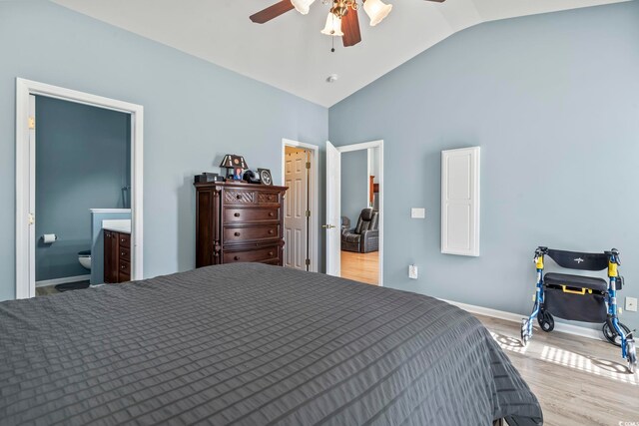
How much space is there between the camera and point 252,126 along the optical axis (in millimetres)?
3840

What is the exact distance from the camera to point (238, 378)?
723 millimetres

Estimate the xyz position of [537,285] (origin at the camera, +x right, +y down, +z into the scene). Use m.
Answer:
(1.95, 0.65, 2.84)

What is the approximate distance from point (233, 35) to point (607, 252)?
149 inches

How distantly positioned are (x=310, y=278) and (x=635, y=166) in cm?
300

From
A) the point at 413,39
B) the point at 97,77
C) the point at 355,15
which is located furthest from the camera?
the point at 413,39

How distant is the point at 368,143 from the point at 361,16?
159 cm

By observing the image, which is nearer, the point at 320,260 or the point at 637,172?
the point at 637,172

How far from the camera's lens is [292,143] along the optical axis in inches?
171

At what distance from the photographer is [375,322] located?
1.08 m

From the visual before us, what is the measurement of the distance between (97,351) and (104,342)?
0.19 feet

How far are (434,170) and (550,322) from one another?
1.91 m

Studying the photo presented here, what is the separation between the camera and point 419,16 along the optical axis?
3.26 m

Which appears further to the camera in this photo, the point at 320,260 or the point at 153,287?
the point at 320,260

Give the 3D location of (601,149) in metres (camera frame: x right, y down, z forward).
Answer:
(2.51, -0.57, 2.84)

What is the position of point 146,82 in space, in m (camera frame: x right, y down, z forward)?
(-1.58, -1.19, 2.90)

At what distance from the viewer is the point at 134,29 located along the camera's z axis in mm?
2764

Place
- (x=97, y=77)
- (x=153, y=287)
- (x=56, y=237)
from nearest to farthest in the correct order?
(x=153, y=287) < (x=97, y=77) < (x=56, y=237)

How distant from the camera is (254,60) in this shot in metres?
3.50

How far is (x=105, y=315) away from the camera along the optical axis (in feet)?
3.63

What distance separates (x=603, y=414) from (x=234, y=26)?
3939 millimetres

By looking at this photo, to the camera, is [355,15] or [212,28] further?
[212,28]

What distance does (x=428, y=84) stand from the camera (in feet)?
12.6
